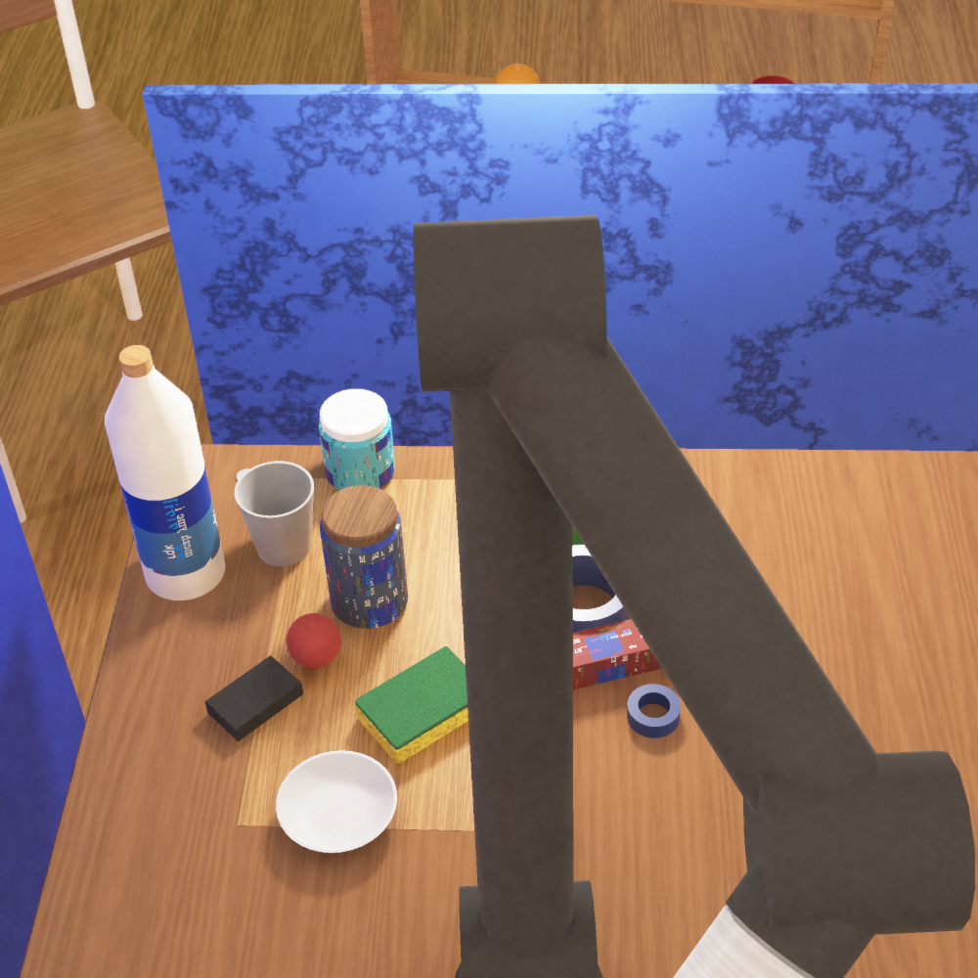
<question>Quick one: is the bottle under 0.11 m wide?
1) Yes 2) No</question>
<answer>1) Yes</answer>
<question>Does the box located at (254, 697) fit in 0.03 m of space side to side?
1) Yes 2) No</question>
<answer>2) No</answer>
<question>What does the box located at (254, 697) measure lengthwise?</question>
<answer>0.1 m.</answer>
